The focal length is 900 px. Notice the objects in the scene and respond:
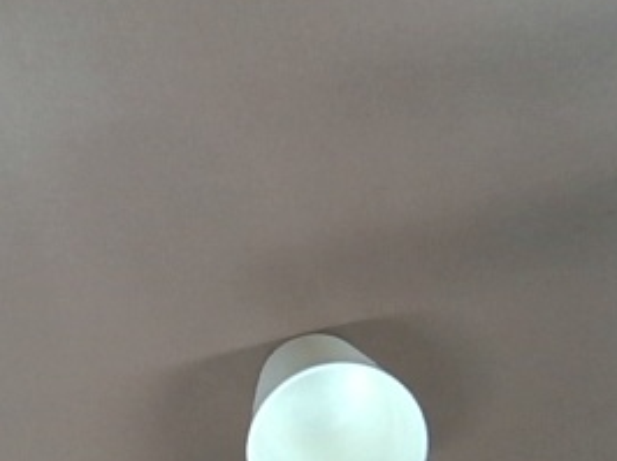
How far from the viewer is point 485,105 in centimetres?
45.1

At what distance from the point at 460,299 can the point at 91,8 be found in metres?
0.232

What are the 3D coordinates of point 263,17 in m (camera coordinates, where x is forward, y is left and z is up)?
(0.432, 0.022, 0.101)

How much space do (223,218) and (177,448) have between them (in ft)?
0.407

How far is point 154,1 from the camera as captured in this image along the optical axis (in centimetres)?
42.5

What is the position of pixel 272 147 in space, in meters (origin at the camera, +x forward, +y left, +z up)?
(0.443, 0.018, 0.040)

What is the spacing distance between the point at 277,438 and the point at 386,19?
0.204 metres

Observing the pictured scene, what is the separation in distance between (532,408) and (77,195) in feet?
0.853

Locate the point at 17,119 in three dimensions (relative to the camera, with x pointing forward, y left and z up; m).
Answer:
(0.427, 0.141, 0.054)

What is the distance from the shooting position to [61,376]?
1.476ft

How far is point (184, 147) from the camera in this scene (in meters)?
0.438

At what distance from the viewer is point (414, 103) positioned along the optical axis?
0.447 metres

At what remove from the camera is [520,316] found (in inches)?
18.57

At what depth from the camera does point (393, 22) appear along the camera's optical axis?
0.440m

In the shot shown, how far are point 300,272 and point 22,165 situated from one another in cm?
14.7

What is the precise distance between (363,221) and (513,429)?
0.458 feet

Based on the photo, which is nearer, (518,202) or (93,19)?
(93,19)

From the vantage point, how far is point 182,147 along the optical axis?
0.438 metres

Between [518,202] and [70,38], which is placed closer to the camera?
[70,38]

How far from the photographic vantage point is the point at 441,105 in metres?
0.449
